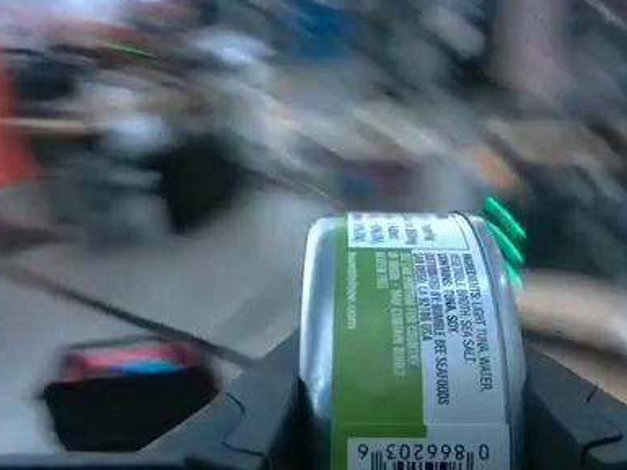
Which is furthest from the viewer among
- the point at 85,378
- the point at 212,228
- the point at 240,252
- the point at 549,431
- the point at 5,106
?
the point at 5,106

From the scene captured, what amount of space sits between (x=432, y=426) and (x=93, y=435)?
1842 mm

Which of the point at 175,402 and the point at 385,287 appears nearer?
the point at 385,287

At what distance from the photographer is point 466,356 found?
0.242 feet

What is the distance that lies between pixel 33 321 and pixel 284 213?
5.224 feet

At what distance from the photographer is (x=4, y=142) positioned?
396.1 cm

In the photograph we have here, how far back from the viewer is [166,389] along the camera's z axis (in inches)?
63.62

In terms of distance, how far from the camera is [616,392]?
0.603 m

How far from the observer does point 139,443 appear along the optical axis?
169.4cm

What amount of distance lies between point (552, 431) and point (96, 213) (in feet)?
12.574

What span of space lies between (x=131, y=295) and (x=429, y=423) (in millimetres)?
3010

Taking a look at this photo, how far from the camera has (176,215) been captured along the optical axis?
357.9cm

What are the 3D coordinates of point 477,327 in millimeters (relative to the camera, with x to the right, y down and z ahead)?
(25, 14, 77)

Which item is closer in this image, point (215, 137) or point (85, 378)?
point (85, 378)

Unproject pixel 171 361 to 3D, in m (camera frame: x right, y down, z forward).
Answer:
(-0.426, 0.385, 1.608)

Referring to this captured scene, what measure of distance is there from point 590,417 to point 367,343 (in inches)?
1.21

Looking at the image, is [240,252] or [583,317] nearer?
[583,317]

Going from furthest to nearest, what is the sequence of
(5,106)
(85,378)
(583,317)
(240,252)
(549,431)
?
(5,106) > (240,252) > (85,378) > (583,317) > (549,431)

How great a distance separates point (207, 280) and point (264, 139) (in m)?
1.408

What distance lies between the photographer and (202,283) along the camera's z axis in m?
2.877

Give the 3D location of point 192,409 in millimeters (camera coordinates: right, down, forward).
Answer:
(-376, 547, 1655)

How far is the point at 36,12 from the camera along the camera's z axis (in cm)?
366.3

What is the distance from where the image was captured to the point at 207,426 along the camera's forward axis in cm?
6.4
